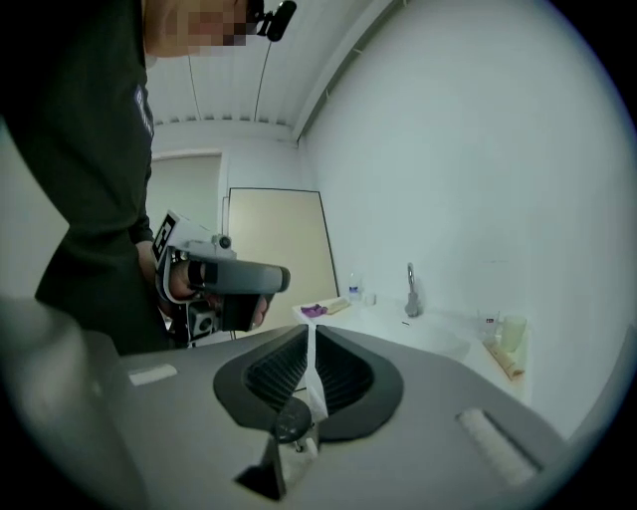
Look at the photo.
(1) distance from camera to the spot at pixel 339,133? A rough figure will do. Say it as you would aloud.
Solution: One hundred twelve centimetres.
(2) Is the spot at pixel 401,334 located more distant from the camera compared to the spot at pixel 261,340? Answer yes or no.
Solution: Yes.
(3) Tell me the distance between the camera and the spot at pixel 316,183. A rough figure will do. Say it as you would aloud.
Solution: One hundred sixty-four centimetres.
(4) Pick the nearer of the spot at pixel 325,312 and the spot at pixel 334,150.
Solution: The spot at pixel 325,312.
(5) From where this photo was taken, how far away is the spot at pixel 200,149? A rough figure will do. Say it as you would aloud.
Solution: One hundred thirty-six centimetres.
